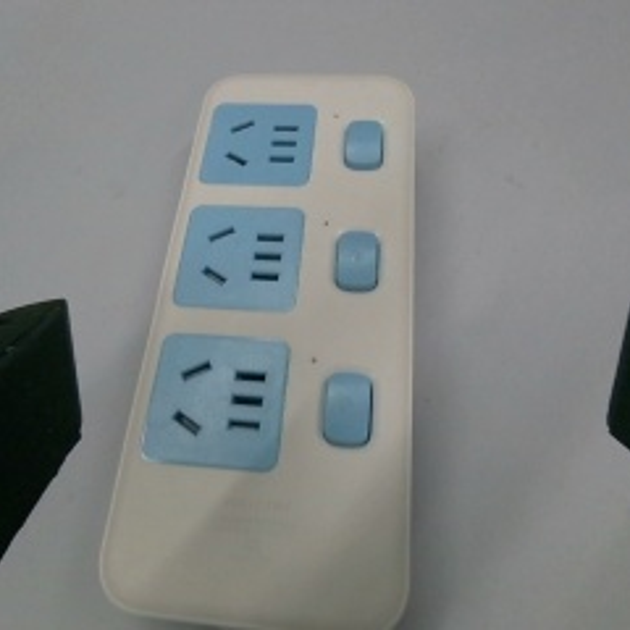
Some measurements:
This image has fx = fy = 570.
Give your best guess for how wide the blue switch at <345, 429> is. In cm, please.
around 1.2 cm
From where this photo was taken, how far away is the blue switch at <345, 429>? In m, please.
around 0.138 m
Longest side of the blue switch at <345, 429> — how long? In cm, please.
around 1.8 cm
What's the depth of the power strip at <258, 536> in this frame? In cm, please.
around 13.0 cm
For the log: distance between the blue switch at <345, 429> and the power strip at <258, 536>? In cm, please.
around 3.2 cm
